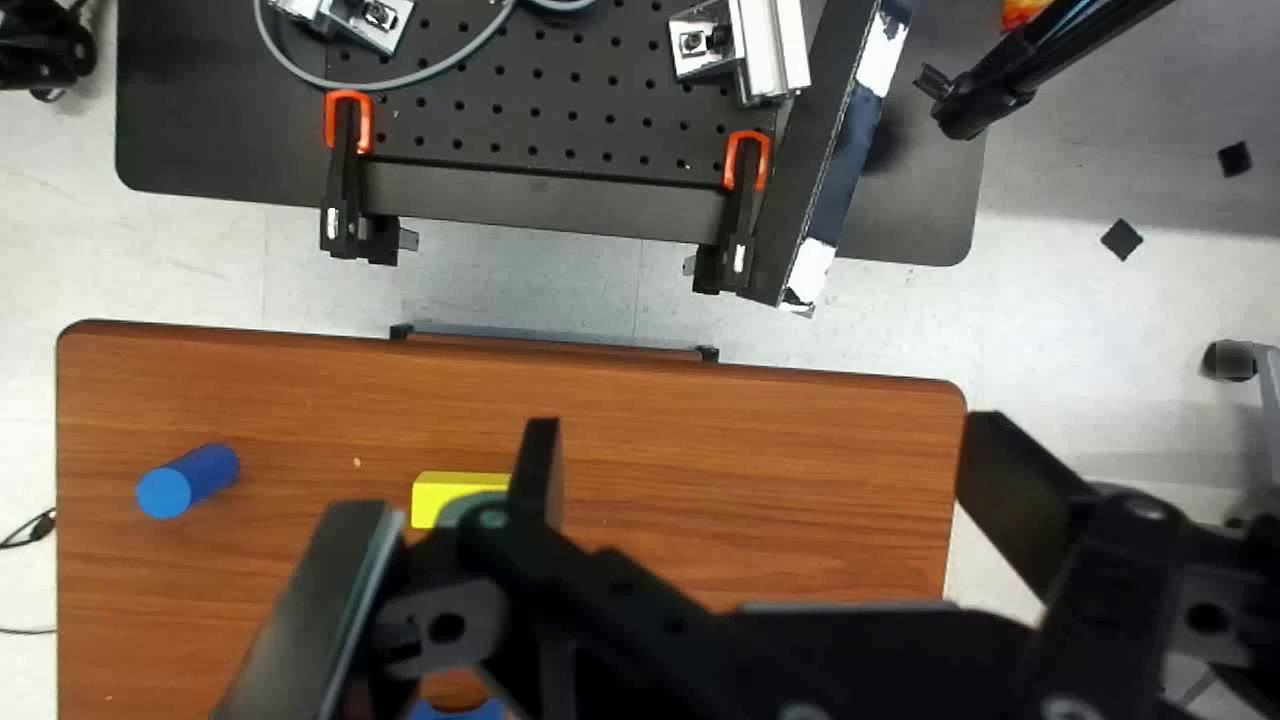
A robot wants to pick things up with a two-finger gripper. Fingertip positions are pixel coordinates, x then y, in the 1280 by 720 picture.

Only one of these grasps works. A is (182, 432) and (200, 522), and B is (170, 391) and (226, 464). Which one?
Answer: A

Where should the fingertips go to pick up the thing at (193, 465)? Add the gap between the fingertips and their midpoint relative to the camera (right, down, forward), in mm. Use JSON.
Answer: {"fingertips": [[169, 443], [215, 513]], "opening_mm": 50, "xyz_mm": [-271, 70, 443]}

